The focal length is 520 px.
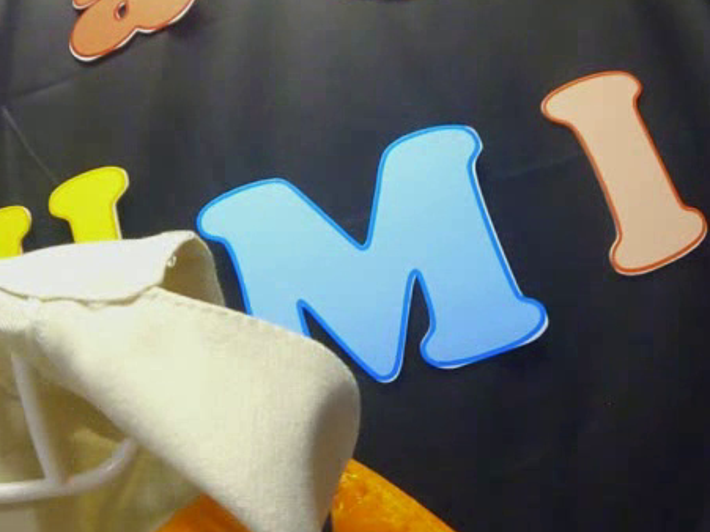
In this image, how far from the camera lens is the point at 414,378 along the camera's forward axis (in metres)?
0.565

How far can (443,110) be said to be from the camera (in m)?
0.591

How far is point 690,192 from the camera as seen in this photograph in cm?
58.6

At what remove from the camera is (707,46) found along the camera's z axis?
58.1 centimetres

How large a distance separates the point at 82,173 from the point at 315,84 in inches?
13.38

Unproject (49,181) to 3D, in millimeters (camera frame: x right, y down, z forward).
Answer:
(-420, -127, 595)

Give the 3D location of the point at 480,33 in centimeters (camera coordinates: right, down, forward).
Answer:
(18.0, -35.2, 60.4)

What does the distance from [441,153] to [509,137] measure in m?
0.095

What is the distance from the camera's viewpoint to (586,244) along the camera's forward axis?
22.84 inches

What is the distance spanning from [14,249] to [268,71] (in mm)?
449

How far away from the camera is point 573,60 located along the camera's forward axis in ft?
1.973

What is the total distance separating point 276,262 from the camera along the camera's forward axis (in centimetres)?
56.2

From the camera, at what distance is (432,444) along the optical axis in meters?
0.565

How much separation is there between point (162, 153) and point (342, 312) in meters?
0.320

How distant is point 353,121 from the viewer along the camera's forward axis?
58.9cm

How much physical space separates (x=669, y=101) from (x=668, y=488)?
64.8 cm

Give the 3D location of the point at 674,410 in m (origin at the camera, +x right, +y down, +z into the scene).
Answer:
(0.454, 0.236, 0.581)

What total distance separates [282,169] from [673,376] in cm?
60.9
